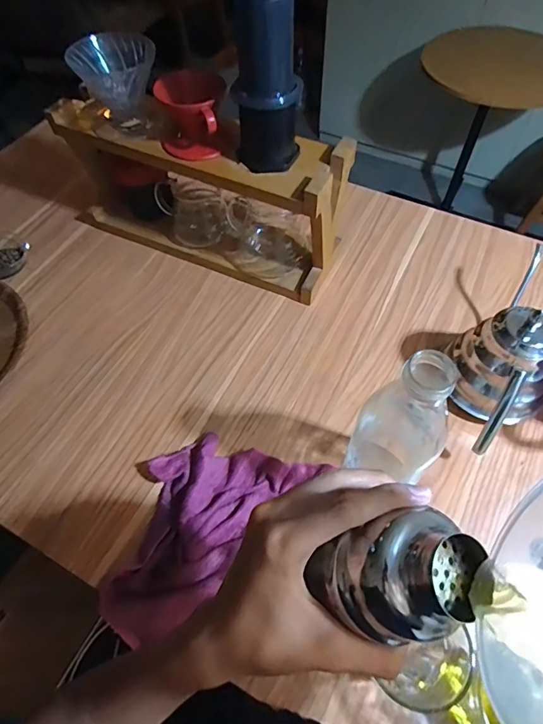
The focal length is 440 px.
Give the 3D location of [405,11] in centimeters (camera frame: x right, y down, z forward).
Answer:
(61.7, -161.8, 201.7)

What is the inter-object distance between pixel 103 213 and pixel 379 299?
20.50 inches

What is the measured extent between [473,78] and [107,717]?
8.235 ft

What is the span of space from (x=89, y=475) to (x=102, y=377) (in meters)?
0.150

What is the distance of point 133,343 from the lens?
683mm

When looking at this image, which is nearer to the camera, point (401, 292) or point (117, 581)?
point (117, 581)

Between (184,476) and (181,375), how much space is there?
0.162m

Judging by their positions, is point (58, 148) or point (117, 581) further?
point (58, 148)

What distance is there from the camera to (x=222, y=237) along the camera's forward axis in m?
0.760

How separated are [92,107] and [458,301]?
654 millimetres

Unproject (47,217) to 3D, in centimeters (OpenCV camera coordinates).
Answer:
(-43.3, -27.8, 84.1)

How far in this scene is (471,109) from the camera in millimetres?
2233

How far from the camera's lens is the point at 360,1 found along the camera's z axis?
2.047m

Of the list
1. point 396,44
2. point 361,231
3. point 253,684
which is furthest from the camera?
point 396,44

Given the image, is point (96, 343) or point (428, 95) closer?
point (96, 343)

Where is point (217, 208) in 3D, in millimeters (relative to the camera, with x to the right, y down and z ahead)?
(-89, -253, 721)

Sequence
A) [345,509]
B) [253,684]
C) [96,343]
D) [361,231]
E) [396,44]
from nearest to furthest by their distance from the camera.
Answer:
[345,509]
[253,684]
[96,343]
[361,231]
[396,44]

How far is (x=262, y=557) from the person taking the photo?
0.248m

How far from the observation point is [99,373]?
2.147 ft

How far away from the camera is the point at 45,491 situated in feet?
1.827

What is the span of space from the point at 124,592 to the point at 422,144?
262.9 centimetres

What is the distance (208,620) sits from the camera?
268mm

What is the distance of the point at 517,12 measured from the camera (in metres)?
1.811
